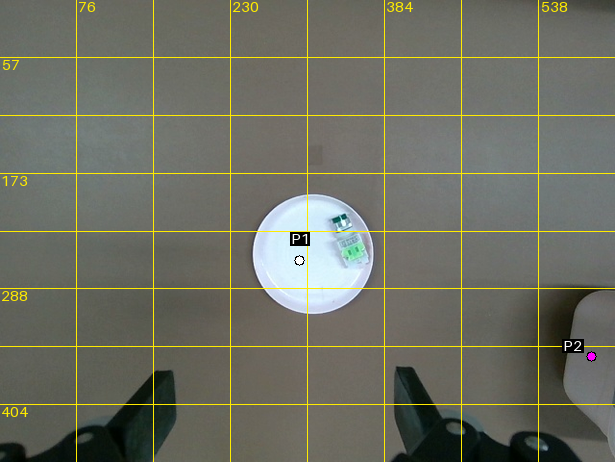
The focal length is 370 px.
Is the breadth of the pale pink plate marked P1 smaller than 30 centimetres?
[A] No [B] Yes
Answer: B
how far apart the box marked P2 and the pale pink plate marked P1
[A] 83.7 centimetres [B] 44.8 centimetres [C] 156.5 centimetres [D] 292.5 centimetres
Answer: B
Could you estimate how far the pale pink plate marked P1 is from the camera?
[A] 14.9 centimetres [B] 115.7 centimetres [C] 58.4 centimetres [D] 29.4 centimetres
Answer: C
